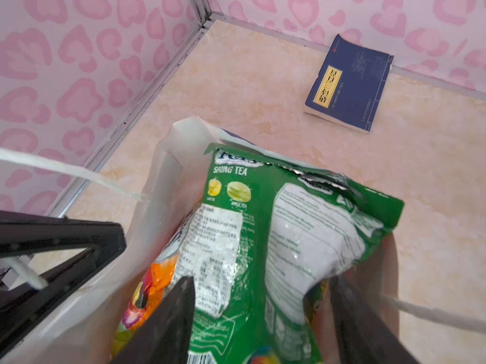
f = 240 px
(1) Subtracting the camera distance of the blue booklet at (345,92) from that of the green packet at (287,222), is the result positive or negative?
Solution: Negative.
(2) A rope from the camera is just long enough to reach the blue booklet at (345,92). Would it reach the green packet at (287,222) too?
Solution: Yes.
